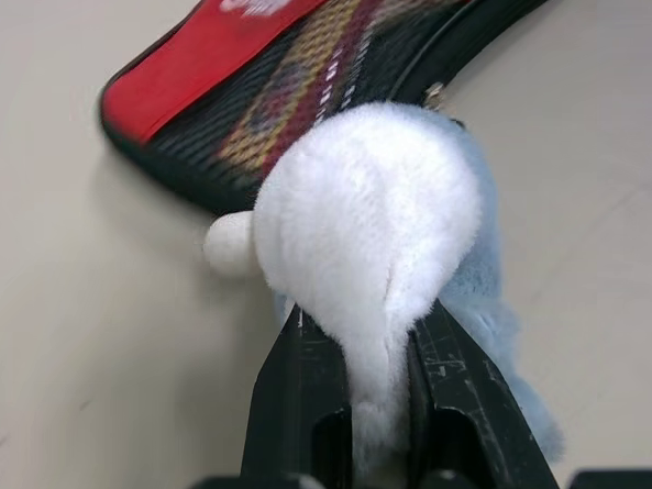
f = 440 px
Operator: How much distance lies between point column 306, row 371 and point column 364, row 471, point to point, in metres?
Robot: about 0.02 meters
Operator: Would you say point column 364, row 471 sits under 0.09 meters away from the camera? Return a boolean.
Robot: true
Operator: Identify the one closer to the camera: point column 429, row 69 or point column 306, row 371.
Robot: point column 306, row 371
Operator: Camera-wise, point column 400, row 291 or point column 142, row 475, which is closer?
Robot: point column 400, row 291
Operator: What's the range from the camera to point column 351, row 351, in metres?
Robot: about 0.07 meters
Operator: What distance separates point column 345, row 462 from point column 142, row 475, in metres?
Robot: about 0.09 meters
Operator: I'd like the distance from the camera to point column 345, row 462. (Unit: metres)
Robot: about 0.06 meters
